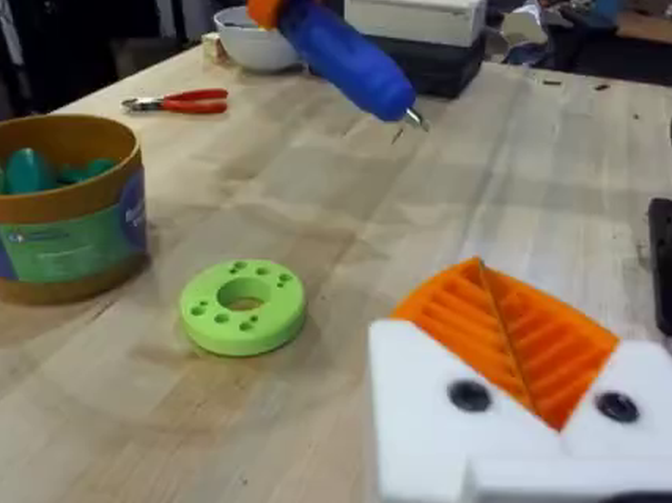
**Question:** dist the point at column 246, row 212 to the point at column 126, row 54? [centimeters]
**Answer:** 194.4

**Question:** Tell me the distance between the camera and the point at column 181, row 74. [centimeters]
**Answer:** 85.7

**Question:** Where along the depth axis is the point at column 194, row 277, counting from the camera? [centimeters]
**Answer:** 45.9

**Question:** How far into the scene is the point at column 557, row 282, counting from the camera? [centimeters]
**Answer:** 46.1

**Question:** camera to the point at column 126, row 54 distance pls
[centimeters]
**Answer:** 219.9

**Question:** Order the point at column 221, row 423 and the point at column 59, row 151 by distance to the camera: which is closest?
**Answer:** point at column 221, row 423

